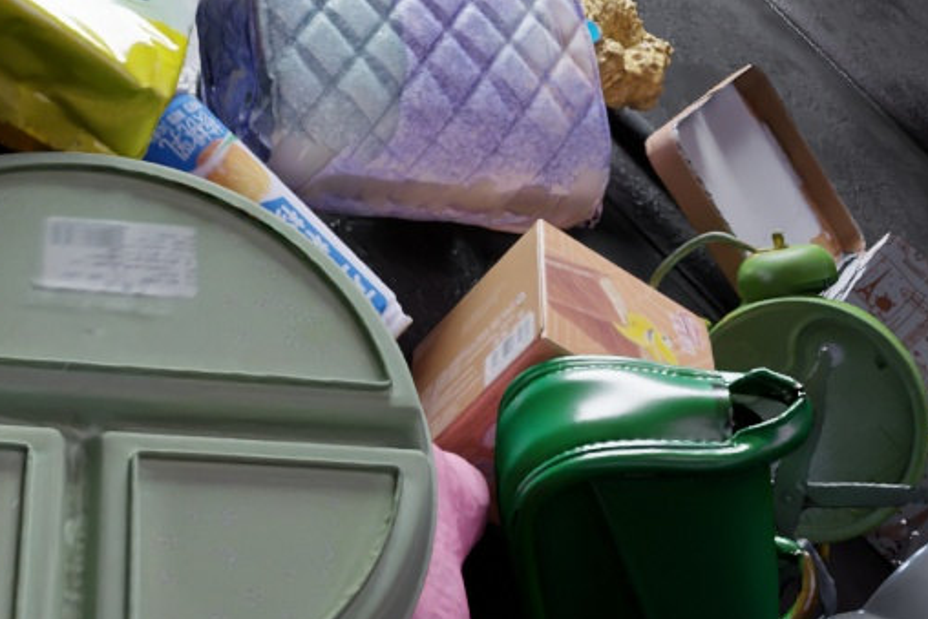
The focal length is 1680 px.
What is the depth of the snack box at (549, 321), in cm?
69.8
